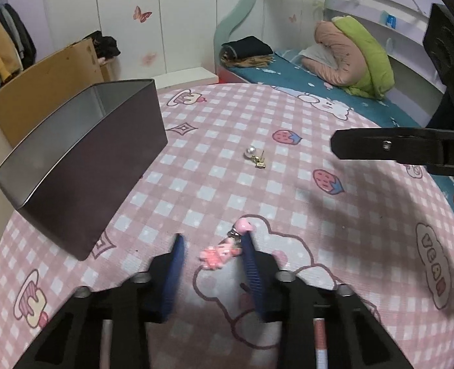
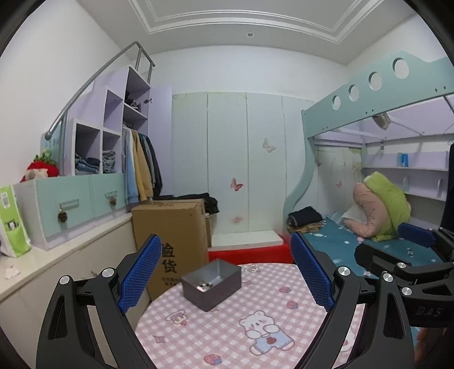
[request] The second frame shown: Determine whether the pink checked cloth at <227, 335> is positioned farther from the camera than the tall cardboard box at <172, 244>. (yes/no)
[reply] no
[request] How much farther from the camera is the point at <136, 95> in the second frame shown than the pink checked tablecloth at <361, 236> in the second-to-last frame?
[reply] 136.4 centimetres
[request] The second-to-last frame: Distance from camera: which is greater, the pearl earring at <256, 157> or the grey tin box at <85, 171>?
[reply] the pearl earring
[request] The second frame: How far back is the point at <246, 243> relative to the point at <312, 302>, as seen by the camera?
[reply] 115.6 centimetres
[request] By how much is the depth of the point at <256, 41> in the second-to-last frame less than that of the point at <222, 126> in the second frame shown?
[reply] 53.3 centimetres
